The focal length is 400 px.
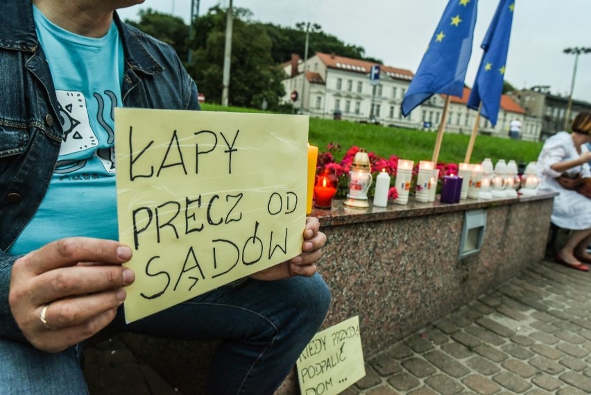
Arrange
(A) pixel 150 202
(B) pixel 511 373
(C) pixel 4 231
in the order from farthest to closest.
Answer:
(B) pixel 511 373 → (C) pixel 4 231 → (A) pixel 150 202

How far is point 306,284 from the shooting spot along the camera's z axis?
1.32 m

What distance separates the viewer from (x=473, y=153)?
34.8 ft

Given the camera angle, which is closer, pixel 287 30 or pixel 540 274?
pixel 540 274

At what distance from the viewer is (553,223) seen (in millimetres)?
4875

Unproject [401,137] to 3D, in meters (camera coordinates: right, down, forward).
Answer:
(2.91, -1.65, 10.95)

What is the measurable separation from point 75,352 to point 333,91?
64.7 meters

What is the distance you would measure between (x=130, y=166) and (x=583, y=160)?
5066 mm

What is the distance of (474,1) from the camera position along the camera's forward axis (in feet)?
10.4

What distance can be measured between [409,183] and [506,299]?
5.93 ft

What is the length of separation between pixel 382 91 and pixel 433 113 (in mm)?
12051

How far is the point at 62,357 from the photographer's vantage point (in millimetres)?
867

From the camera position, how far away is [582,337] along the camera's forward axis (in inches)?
117

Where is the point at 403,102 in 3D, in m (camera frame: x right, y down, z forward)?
(0.94, -0.83, 3.49)

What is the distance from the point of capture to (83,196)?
1.04 m

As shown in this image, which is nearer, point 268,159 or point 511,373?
point 268,159

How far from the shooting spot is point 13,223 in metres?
0.97

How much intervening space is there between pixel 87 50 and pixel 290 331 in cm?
103

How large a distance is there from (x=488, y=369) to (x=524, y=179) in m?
2.65

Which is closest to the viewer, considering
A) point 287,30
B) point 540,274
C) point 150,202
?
point 150,202

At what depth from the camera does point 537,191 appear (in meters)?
4.71

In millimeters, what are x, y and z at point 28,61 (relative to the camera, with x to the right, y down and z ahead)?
(-678, -346, 1018)

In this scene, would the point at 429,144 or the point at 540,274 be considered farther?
the point at 429,144
